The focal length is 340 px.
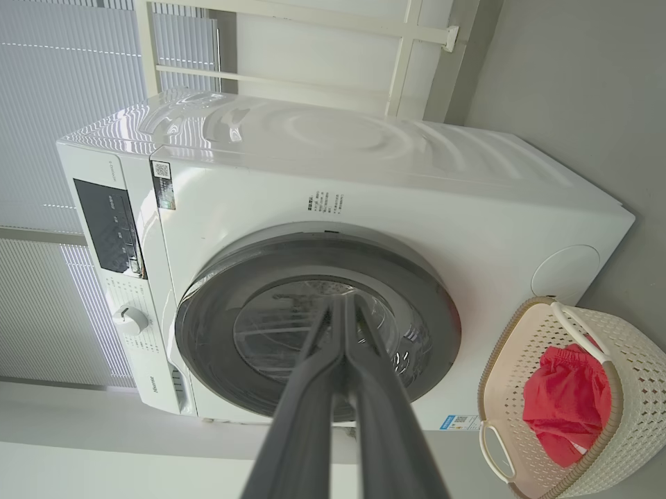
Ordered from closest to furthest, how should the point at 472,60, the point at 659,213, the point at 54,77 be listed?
the point at 659,213 → the point at 472,60 → the point at 54,77

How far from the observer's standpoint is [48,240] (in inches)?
67.38

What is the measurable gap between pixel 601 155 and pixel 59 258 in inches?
88.48

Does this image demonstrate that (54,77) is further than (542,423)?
Yes

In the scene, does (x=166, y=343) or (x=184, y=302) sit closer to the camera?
(x=184, y=302)

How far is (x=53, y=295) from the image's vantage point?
1.892 metres

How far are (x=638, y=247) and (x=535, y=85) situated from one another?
50.6 centimetres

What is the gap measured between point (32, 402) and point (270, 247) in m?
2.810

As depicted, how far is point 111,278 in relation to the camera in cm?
56.0

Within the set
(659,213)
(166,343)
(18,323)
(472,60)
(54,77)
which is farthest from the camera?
(18,323)

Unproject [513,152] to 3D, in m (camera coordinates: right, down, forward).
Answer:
(0.371, -0.200, 0.715)

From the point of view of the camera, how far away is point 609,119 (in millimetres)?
599

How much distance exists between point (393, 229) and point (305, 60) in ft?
3.534

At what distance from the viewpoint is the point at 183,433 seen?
84.24 inches

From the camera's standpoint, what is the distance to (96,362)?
2178 mm

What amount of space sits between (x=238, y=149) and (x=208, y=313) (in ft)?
0.853

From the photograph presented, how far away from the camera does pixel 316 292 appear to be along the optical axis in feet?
1.922

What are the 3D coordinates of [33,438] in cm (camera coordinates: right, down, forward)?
(-187.4, 117.7, 196.8)

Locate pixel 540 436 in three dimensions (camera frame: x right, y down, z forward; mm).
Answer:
(333, 302, 518)

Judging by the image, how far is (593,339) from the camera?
42.1cm

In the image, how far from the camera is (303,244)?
17.94 inches

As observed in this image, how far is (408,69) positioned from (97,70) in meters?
1.210

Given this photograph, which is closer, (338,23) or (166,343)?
(166,343)
